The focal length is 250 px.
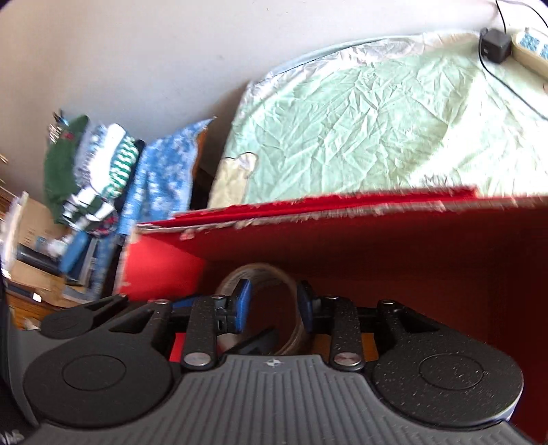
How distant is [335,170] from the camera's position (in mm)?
275

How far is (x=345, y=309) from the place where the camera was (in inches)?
3.31

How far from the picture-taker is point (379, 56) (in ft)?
1.04

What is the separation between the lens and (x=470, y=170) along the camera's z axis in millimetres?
200

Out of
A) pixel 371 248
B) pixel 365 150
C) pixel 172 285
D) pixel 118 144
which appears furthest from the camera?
pixel 118 144

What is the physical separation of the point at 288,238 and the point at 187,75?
48.3cm

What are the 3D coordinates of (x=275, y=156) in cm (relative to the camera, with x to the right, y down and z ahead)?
(-0.1, -8.8, 32.5)

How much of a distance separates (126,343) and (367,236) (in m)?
0.12

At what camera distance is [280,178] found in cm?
30.6

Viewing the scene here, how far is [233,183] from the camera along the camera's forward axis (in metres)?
0.34

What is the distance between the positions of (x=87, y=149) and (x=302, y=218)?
0.54 meters

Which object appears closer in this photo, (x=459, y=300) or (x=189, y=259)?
(x=459, y=300)

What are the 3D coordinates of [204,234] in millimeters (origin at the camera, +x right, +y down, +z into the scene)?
(-47, 7, 164)

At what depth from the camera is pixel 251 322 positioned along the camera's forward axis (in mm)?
242

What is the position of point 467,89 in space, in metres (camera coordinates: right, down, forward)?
(0.250, -0.176, 0.228)

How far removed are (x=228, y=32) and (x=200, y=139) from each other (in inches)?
8.56

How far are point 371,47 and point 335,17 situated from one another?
0.257 ft

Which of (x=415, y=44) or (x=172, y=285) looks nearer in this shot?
(x=172, y=285)

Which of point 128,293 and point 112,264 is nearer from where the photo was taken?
point 128,293

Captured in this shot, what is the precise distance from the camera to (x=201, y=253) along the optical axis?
228mm

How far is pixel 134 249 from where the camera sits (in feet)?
0.61

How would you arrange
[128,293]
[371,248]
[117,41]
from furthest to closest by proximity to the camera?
[117,41] > [128,293] > [371,248]

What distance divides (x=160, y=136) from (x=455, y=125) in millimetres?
695
